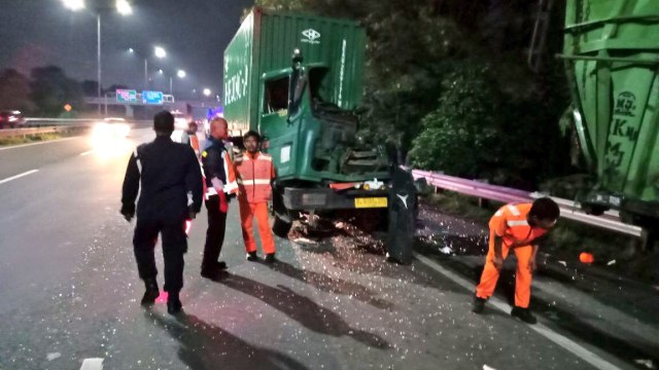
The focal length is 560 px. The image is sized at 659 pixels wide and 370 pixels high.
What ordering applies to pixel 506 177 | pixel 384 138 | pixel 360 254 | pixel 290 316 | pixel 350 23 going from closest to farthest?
pixel 290 316 → pixel 360 254 → pixel 350 23 → pixel 506 177 → pixel 384 138

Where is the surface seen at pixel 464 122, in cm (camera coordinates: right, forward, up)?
(297, 1227, 137)

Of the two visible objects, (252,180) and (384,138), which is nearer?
(252,180)

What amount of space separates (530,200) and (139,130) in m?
41.4

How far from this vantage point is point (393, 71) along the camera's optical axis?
566 inches

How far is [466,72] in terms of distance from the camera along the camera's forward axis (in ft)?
40.0

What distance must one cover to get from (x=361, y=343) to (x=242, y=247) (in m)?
3.37

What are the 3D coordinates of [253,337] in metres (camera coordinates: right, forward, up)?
(-0.59, 4.38, -1.20)

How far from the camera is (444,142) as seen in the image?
12.5 metres

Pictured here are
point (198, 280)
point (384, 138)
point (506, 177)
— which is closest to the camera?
point (198, 280)

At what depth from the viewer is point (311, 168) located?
24.1ft

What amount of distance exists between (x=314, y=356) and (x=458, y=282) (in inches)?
102

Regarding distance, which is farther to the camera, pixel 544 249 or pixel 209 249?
pixel 544 249

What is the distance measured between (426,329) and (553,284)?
7.56 feet

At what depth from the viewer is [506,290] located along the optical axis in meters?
5.93

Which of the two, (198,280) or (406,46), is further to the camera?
(406,46)

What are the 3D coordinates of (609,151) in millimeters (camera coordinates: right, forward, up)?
(2864, 5727, 343)

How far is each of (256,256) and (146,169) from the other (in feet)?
8.02

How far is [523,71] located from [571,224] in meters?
3.37

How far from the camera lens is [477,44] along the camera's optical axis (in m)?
12.1

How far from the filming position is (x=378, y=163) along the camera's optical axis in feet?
24.7

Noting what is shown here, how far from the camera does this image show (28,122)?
36.7m

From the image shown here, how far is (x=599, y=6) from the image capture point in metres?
5.47
